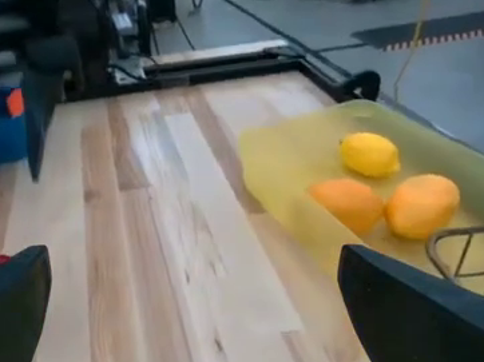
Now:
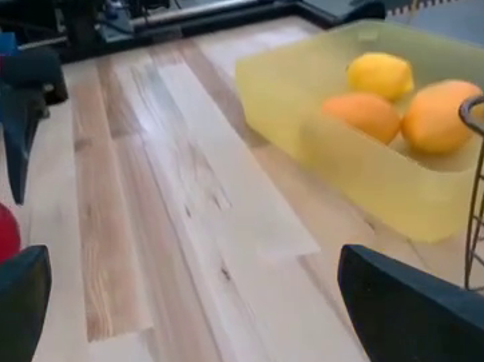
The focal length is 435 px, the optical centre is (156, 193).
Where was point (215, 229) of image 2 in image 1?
[211, 297]
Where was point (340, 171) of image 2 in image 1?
[326, 253]
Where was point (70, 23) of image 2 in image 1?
[84, 66]
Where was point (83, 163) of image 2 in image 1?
[92, 216]
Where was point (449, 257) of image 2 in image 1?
hidden
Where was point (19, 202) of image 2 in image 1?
hidden
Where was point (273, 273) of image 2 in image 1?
[260, 347]
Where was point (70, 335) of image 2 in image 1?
out of view
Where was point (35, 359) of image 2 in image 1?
out of view
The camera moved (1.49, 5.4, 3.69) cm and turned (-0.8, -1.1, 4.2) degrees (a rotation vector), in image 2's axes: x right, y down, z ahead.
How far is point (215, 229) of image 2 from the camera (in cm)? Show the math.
Same point in image 1: (211, 297)
Lens distortion: small
Without the rotation = (211, 297) rotated by (0.8, 1.1, -4.2) degrees = (227, 286)
Shift in y = 286 - 229 = 57 px
Pixels from centre = 286 - 193 = 93 px
Depth = (focal length * move down - pixels from centre * move ahead) / shift = (435 * 5.4 - 93 * 3.69) / 57 = (2349 - 343.17) / 57 = 2005.83 / 57 = 35.2 cm
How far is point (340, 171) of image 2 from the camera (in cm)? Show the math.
Same point in image 1: (326, 253)
Lens distortion: small
Without the rotation = (326, 253) rotated by (0.8, 1.1, -4.2) degrees = (339, 234)
Shift in y = 234 - 171 = 63 px
Pixels from centre = 234 - 193 = 41 px
Depth = (focal length * move down - pixels from centre * move ahead) / shift = (435 * 5.4 - 41 * 3.69) / 63 = (2349 - 151.29) / 63 = 2197.71 / 63 = 34.9 cm
